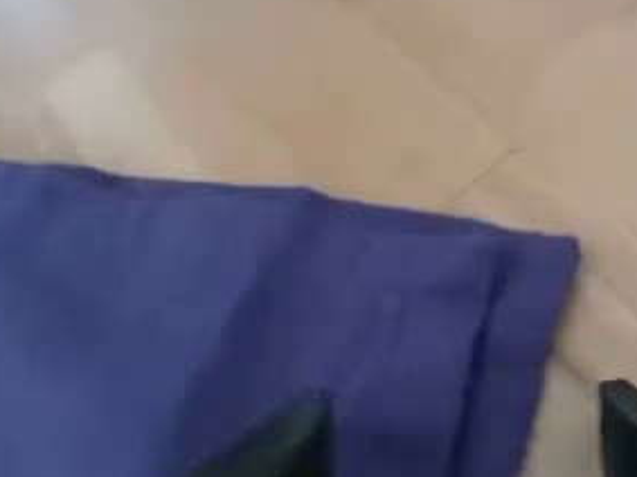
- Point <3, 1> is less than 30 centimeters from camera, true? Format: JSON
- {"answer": true}
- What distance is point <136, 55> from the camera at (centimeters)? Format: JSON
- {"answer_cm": 19.1}
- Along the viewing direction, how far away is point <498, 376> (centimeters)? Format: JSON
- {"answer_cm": 11.6}
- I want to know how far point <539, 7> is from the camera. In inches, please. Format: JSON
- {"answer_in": 5.8}
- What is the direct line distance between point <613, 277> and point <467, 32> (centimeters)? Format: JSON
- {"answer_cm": 6.2}
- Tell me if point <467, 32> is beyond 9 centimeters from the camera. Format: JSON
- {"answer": true}
